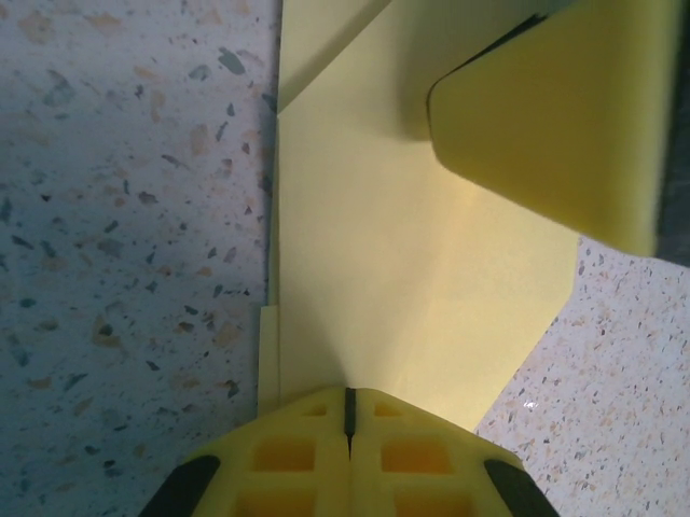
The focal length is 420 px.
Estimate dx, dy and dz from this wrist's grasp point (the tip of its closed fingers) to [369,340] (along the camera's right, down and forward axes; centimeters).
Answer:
(0.4, -1.6, 0.1)

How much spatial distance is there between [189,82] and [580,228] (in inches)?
2.60

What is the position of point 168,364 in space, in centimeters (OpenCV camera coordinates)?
(-3.2, 2.0, 7.6)

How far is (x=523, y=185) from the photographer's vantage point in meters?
0.064

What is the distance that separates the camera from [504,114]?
0.063 meters

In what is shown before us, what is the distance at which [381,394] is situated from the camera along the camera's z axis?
0.279 ft

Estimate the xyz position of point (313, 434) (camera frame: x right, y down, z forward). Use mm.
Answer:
(-5, 30, 71)

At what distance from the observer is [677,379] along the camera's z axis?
170 millimetres

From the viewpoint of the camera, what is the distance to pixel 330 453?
6.5cm

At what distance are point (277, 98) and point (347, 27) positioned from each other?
20 mm

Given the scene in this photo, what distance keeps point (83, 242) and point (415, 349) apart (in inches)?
2.85

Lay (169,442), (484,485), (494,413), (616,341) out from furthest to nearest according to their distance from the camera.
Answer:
(616,341), (494,413), (169,442), (484,485)

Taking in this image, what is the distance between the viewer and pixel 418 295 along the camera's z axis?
0.099 meters

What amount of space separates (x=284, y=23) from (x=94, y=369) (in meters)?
0.070

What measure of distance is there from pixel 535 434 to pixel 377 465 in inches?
3.61

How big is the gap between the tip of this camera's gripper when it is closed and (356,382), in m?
0.006

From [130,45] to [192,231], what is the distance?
31mm

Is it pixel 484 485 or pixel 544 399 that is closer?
pixel 484 485

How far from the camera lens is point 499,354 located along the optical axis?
0.382 feet

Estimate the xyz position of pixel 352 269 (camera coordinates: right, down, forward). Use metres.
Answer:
(0.001, 0.003, 0.089)

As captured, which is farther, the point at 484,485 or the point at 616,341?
the point at 616,341

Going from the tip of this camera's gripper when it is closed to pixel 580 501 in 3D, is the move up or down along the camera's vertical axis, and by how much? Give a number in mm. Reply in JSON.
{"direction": "down", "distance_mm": 54}

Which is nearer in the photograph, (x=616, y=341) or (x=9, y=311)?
(x=9, y=311)

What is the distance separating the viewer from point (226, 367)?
0.081m

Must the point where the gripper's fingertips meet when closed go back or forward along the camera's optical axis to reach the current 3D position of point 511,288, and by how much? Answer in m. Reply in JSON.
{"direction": "forward", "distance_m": 0.021}

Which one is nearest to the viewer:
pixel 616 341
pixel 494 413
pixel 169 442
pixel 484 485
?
pixel 484 485

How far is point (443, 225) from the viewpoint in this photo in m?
0.099
